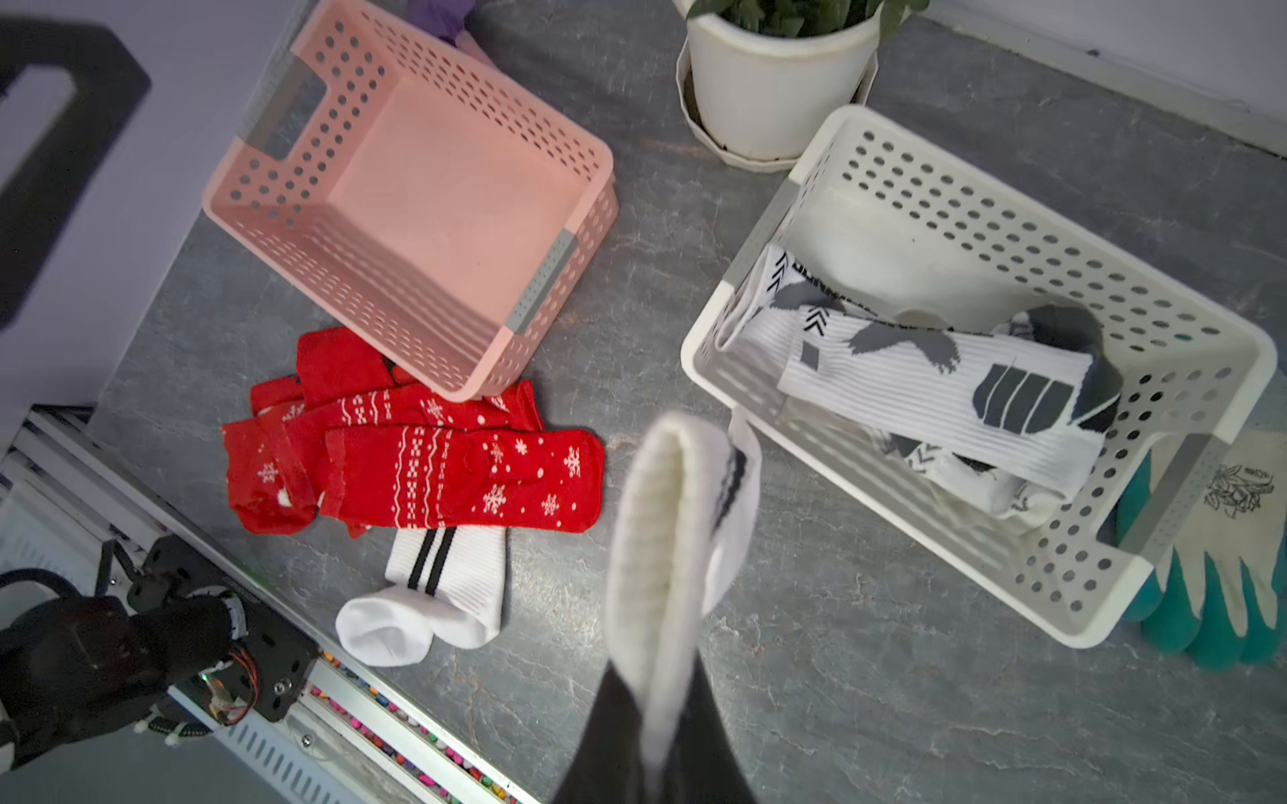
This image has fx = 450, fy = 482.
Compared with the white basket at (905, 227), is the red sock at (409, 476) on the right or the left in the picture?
left
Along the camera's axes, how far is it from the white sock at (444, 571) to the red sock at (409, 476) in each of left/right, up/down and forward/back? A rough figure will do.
left: 29 mm, then up: 77 mm, then back: 3 mm
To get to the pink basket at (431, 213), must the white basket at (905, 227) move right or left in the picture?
left
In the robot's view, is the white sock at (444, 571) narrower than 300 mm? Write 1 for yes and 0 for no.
1
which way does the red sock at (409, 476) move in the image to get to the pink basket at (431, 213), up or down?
up
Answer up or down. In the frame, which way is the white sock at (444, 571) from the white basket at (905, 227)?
down
